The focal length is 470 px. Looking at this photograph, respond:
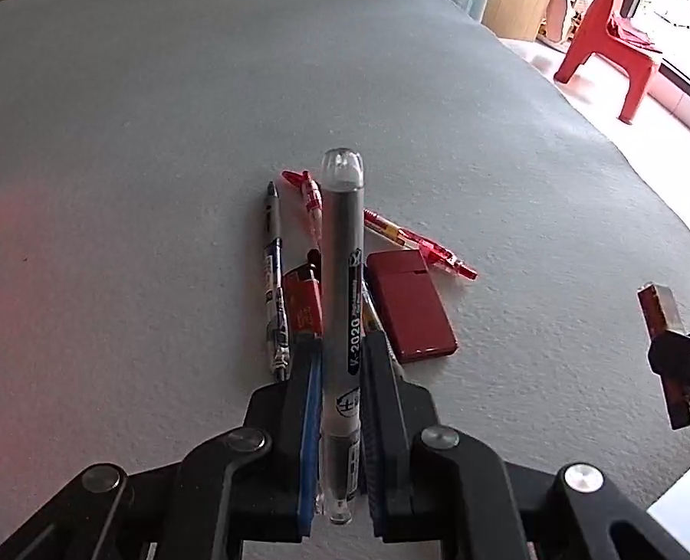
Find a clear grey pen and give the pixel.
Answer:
(341, 243)

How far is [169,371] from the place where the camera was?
218mm

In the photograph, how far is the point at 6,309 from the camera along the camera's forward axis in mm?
215

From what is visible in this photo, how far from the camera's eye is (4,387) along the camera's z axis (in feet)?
0.626

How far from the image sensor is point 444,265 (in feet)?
0.904

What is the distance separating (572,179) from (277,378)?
0.953 feet

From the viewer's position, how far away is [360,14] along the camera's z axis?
486 mm

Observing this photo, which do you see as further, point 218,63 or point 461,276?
point 218,63

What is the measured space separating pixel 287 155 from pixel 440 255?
0.130 metres

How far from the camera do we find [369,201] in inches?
11.96

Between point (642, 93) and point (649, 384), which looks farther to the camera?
point (642, 93)

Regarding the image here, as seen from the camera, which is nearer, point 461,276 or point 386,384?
point 386,384

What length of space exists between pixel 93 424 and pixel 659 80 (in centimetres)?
253.4

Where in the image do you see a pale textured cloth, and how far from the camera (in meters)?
(195, 89), 0.352 meters

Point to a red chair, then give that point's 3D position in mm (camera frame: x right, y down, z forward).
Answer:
(611, 44), at (1057, -892, 1457)

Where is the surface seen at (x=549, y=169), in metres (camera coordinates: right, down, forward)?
(0.171, -0.089, 0.359)

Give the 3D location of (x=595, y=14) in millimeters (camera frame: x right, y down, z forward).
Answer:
(990, -1005, 1428)

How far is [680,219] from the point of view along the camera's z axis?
0.355m

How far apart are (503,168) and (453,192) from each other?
6.1cm

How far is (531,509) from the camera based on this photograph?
0.223 feet
